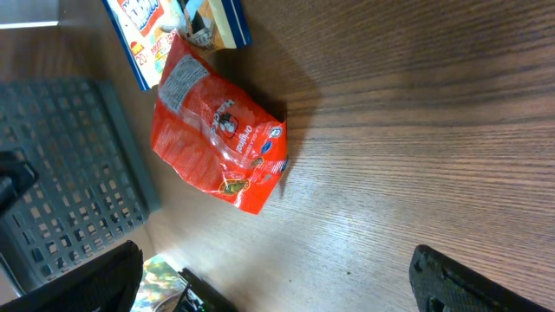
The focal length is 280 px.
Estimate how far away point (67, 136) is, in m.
0.54
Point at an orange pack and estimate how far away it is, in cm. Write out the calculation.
Position in the image: (218, 138)
Edges: (159, 89), (275, 185)
Span in the image = √((275 − 159)² + (185 − 89)²) = 151 px
Physical span ≈ 12.7 cm
Depth = focal length × physical span / span in the image = 280 × 12.7 / 151 = 23.5 cm
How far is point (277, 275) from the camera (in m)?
0.33
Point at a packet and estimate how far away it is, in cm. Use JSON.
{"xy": [149, 21], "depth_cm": 27.3}
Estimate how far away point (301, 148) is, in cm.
22.1
